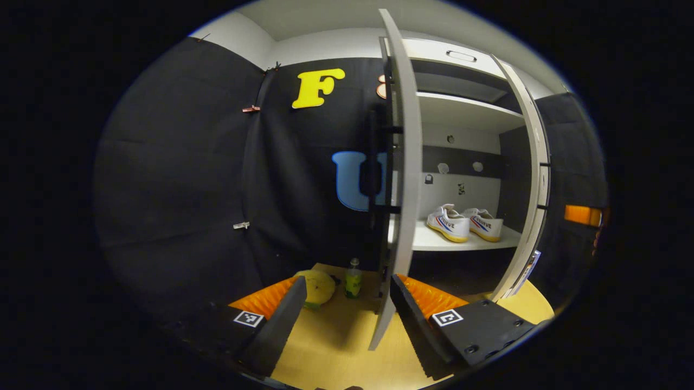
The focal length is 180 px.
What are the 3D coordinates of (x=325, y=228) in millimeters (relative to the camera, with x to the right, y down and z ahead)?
(-103, 183, 829)

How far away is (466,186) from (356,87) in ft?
2.455

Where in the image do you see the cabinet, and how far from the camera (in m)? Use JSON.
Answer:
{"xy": [461, 119], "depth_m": 0.477}

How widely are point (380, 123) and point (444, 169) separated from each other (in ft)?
1.204

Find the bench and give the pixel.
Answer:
(331, 346)

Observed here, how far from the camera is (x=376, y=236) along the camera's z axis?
776mm

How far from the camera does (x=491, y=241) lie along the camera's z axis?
1.129 ft

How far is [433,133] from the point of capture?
1.949 ft

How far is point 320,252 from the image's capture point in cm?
85.3

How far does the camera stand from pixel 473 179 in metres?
0.564

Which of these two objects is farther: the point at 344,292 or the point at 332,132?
the point at 332,132

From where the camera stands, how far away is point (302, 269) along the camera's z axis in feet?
2.887

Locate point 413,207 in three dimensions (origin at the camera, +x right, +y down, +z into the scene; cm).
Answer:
(6.0, 1.2, 14.7)

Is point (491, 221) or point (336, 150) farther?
point (336, 150)

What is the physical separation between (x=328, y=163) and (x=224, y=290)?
3.029 feet

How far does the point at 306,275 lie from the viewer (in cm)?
53.2

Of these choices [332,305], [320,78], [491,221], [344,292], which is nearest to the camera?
[491,221]

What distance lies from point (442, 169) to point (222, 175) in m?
0.962

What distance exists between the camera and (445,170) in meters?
0.598
